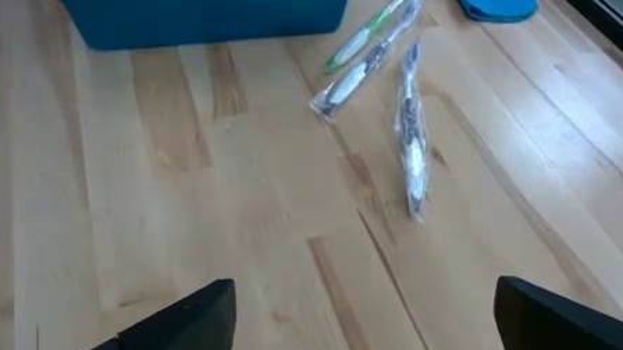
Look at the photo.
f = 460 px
Distance from the jaw tips to the green toothbrush located at (353, 46) along the approach axis in centimeters? Return JSON.
Answer: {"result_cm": 36.7}
Along the approach axis only, how far from the fingertips to the plastic-wrapped toothbrush located at (409, 115) in centimeters? Return JSON.
Answer: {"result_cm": 28.8}
am i left of the plastic-wrapped toothbrush located at (409, 115)
Return JSON.
Answer: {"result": true}
